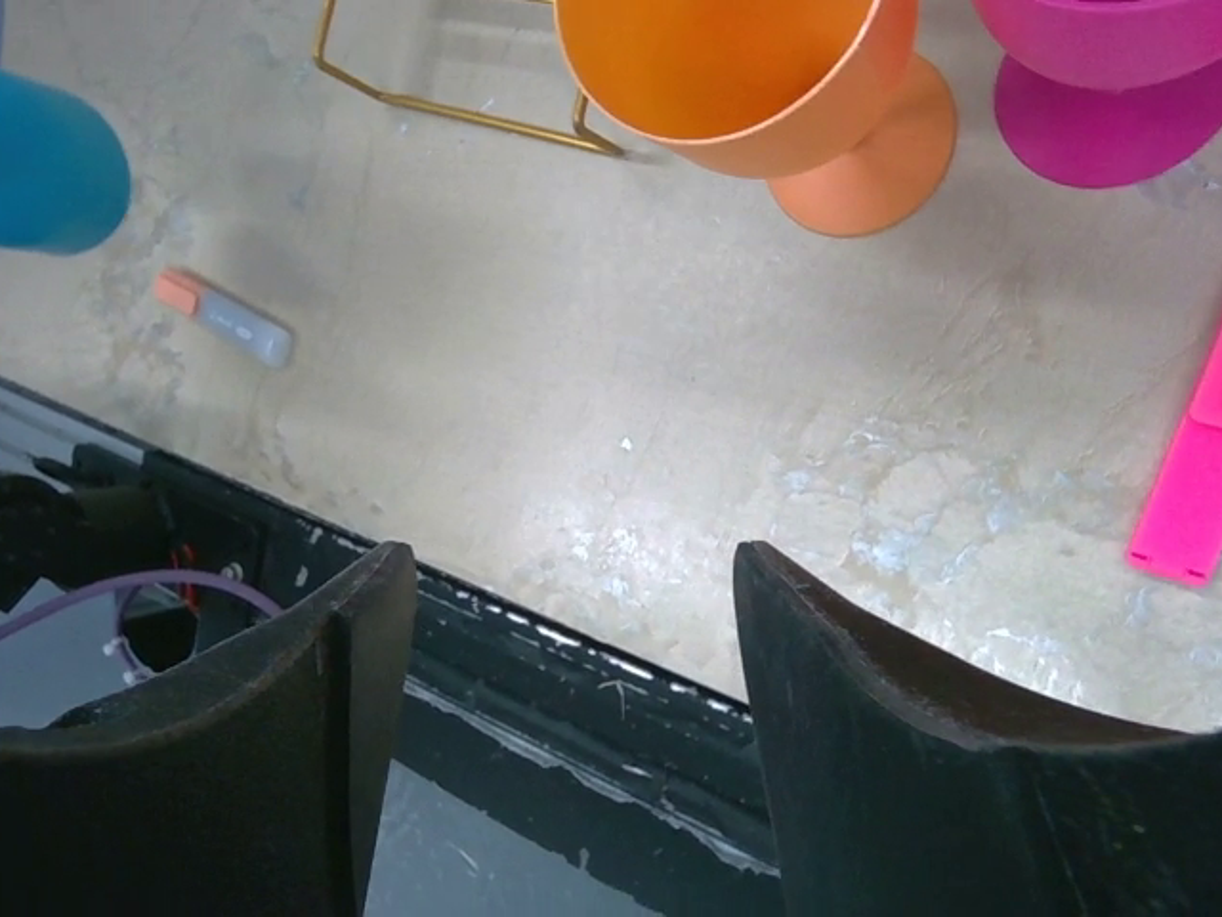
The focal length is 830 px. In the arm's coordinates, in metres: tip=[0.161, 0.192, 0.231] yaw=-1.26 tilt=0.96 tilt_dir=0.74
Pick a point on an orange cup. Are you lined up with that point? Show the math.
Orange cup: pixel (812, 132)
Going straight down, the gripper lands at: (853, 481)
Error right in the image ~ 0.022 m (measured in the arm's xy plane; from this camera angle, the point appears left of the landing spot)
Error up in the image ~ 0.093 m
Image right, in the arm's axes = (cos(yaw), sin(yaw)) = (cos(-1.26), sin(-1.26)) = (0.306, -0.952)
Image up, in the arm's axes = (-sin(yaw), cos(yaw)) = (0.952, 0.306)
Move = error right * image right + error up * image up = 0.022 * (0.306, -0.952) + 0.093 * (0.952, 0.306) = (0.095, 0.008) m
New position = tip + move = (0.161, 0.192) + (0.095, 0.008) = (0.256, 0.200) m
Length of the move = sqrt(0.095**2 + 0.008**2) = 0.095 m
Lined up (within 0.02 m)? 0.095 >= 0.02, so no
